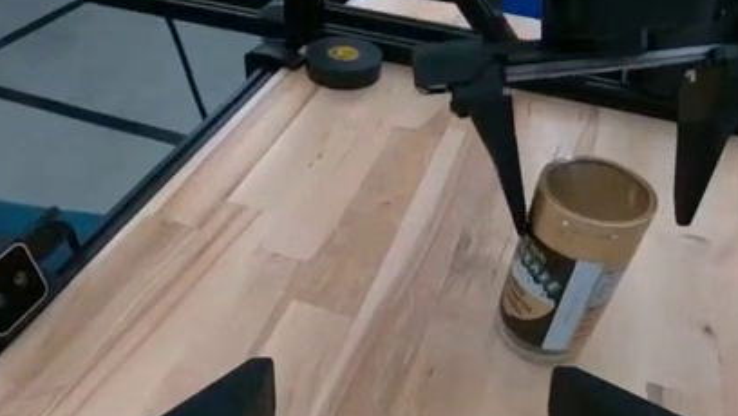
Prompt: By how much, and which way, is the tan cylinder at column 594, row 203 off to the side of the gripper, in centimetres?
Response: right by 11.3

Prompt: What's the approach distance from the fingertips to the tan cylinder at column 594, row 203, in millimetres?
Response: 211

